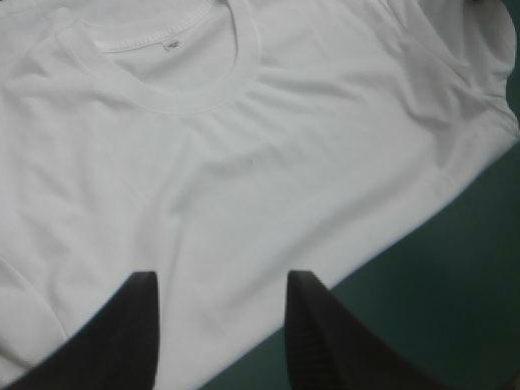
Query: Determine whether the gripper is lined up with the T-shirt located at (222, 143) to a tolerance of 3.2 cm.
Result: No
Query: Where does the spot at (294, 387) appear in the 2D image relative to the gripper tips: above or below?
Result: Below
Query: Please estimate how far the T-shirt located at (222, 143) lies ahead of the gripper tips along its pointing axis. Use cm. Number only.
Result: 31.3
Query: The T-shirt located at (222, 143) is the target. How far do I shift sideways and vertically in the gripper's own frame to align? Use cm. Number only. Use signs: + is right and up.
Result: (0.2, -5.4)
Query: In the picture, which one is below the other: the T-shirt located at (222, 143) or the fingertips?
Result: The fingertips
